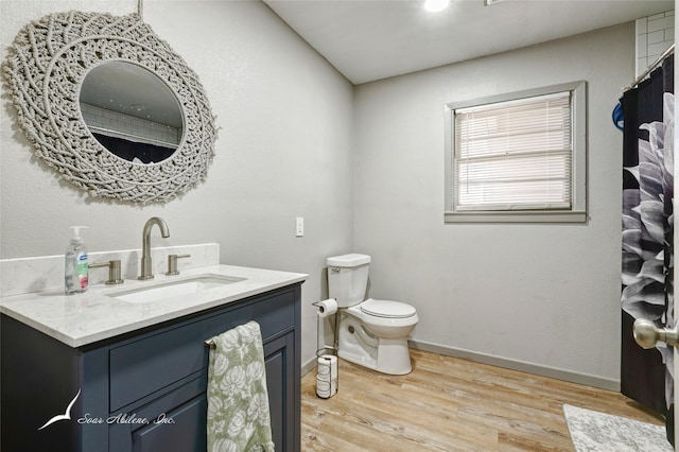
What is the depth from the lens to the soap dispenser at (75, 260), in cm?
95.1
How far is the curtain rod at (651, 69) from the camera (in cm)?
155.9
